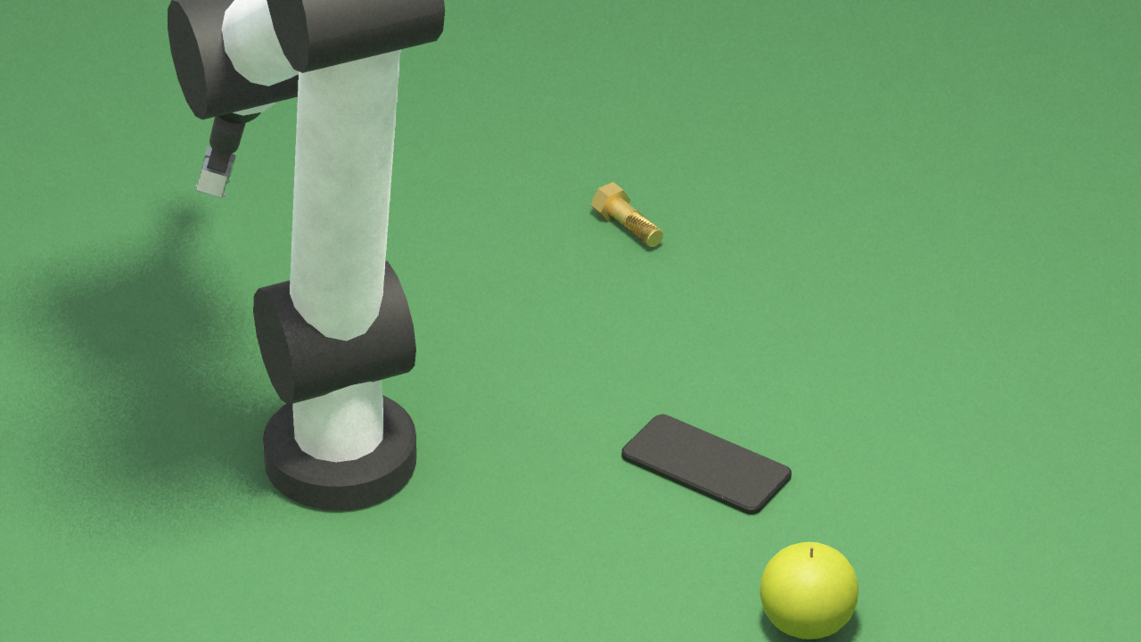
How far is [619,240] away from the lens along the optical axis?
3404 mm

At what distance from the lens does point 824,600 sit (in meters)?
2.923

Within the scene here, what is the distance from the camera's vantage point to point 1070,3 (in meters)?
3.730

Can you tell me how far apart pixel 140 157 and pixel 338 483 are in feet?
1.886

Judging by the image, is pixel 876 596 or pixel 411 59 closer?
pixel 876 596

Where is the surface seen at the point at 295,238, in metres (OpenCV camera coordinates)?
(-0.228, -0.068, 2.942)

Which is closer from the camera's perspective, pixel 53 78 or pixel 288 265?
pixel 288 265

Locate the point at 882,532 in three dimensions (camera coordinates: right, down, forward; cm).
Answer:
(27.1, 18.4, 307.6)

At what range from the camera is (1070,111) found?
11.725 feet

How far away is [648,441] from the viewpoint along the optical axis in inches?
124.31

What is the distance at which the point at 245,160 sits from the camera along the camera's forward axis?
3506 mm

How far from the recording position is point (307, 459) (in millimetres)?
3096

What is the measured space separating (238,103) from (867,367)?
666mm

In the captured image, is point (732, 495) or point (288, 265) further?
point (288, 265)

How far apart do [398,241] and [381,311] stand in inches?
15.48

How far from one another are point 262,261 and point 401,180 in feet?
0.601

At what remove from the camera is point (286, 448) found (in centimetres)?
310.9
